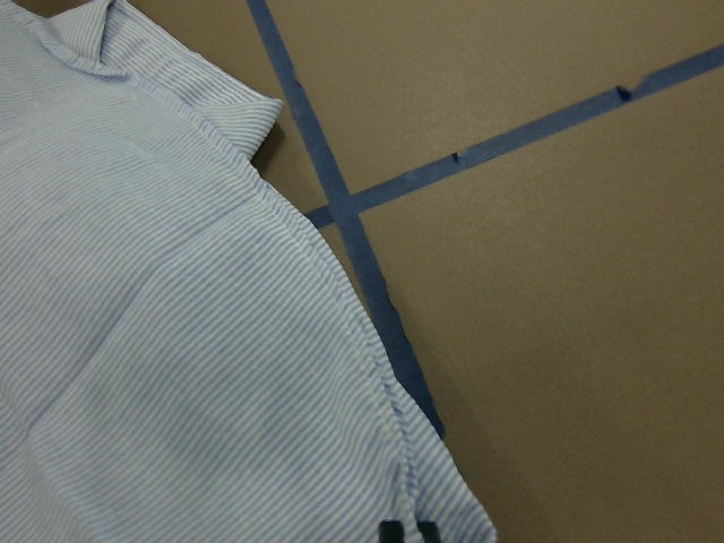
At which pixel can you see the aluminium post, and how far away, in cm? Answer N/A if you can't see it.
N/A

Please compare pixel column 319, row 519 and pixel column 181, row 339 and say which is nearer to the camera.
The nearer one is pixel column 319, row 519.

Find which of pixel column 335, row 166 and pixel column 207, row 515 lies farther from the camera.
Pixel column 335, row 166 is farther.

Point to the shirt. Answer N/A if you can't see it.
column 171, row 339

